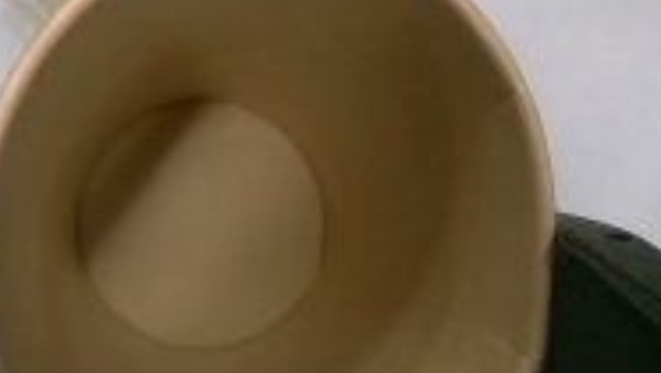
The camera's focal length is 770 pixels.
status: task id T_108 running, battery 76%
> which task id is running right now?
The running task id is T_108.
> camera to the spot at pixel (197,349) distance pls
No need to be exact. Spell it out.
Six inches.
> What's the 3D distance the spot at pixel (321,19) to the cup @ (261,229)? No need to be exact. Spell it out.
Two inches.
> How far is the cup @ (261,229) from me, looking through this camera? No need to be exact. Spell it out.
Six inches.
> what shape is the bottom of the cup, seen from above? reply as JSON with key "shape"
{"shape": "round"}
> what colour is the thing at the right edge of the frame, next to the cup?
Very dark, nearly black
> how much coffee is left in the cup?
There's no coffee in it, the cup is empty.
